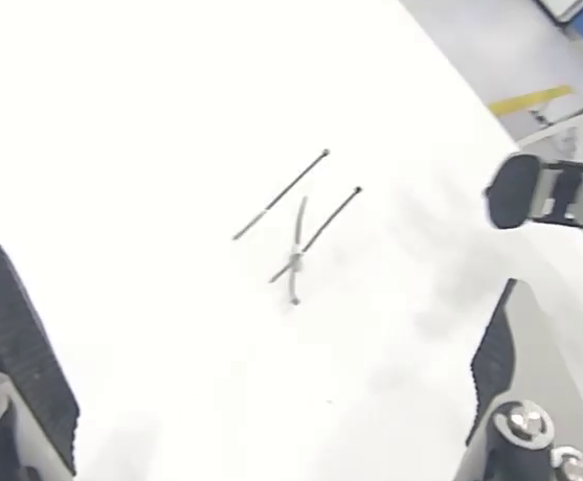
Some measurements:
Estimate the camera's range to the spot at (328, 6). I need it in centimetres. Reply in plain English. Roughly 62.4 centimeters.
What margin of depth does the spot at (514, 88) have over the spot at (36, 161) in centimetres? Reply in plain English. Roughly 274.9 centimeters.
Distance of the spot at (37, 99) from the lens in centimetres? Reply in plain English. 28.5 centimeters, roughly.
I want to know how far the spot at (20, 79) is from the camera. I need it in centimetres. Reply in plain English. I'd say 28.6 centimeters.
